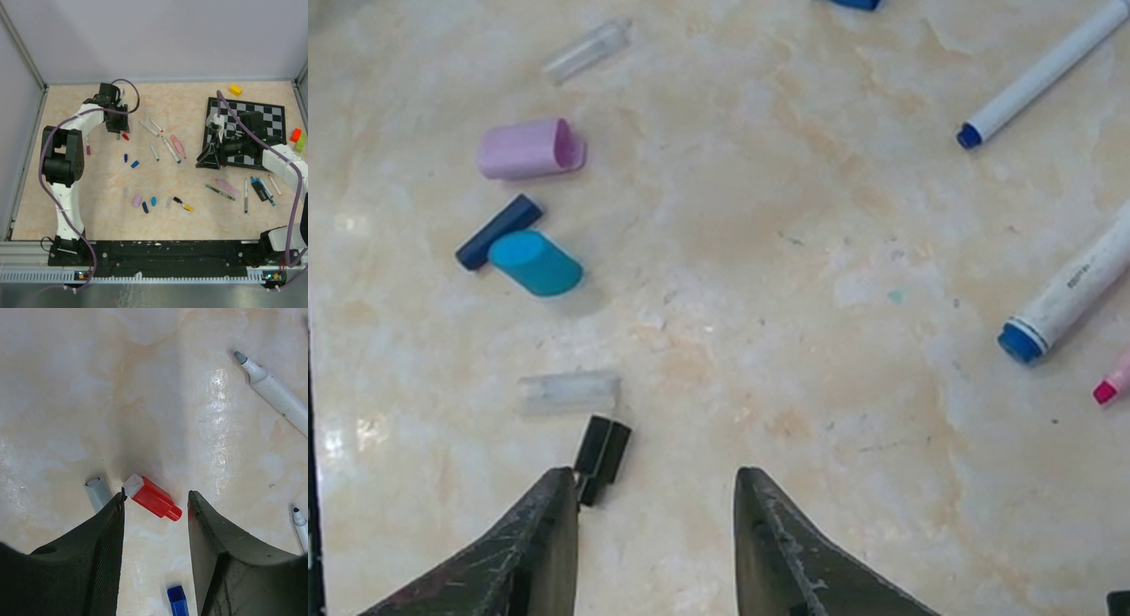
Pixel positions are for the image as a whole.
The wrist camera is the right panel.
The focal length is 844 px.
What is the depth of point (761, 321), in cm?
31.4
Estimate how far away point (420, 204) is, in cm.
39.5
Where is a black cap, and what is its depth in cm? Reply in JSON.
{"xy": [601, 455], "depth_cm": 31.1}
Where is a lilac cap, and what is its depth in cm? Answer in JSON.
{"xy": [530, 148], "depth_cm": 35.6}
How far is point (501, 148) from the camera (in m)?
0.36
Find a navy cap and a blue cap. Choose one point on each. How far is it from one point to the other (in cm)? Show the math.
Navy cap: at (497, 232), depth ≈ 36.1 cm
Blue cap: at (536, 262), depth ≈ 32.7 cm
Offset across the image ≈ 2.9 cm
Depth offset = 36.1 − 32.7 = 3.4 cm
Distance = √(offset across the image² + depth offset²) = √(2.9² + 3.4²) = 4.5 cm
